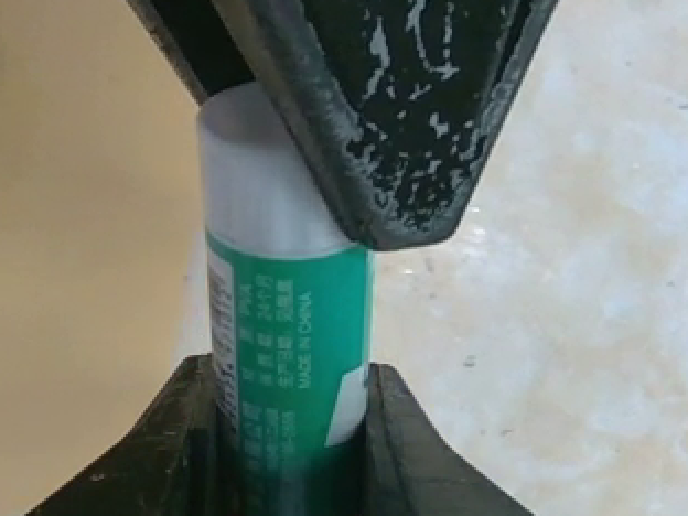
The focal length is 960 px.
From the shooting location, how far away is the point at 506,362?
9.96 inches

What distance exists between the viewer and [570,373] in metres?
0.257

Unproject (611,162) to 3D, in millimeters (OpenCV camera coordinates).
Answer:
(68, -25, 249)

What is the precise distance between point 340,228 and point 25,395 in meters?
0.156

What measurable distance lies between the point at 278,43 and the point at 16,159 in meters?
0.159

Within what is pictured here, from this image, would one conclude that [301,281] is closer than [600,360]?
Yes

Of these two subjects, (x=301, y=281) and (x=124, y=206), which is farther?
(x=124, y=206)

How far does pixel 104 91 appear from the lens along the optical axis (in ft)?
0.716

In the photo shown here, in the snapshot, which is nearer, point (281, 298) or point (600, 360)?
point (281, 298)

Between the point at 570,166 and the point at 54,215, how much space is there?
129 millimetres

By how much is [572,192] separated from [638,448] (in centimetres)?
7.5

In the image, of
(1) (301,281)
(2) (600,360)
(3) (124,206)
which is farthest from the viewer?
(2) (600,360)

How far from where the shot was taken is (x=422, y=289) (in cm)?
24.5

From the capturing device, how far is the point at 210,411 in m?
0.119

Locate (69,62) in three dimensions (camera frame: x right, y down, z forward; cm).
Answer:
(-6.3, -4.5, 21.5)

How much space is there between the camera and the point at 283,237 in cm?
9.7

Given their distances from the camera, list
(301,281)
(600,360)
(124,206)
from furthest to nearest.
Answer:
(600,360) → (124,206) → (301,281)

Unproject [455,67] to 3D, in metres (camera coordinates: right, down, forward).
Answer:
(0.010, -0.017, 0.087)

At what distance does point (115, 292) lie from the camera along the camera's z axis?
0.228 metres

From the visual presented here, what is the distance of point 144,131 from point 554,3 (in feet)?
0.483

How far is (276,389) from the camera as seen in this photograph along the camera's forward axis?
10.8 cm

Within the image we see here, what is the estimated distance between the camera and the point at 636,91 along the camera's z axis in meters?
0.246
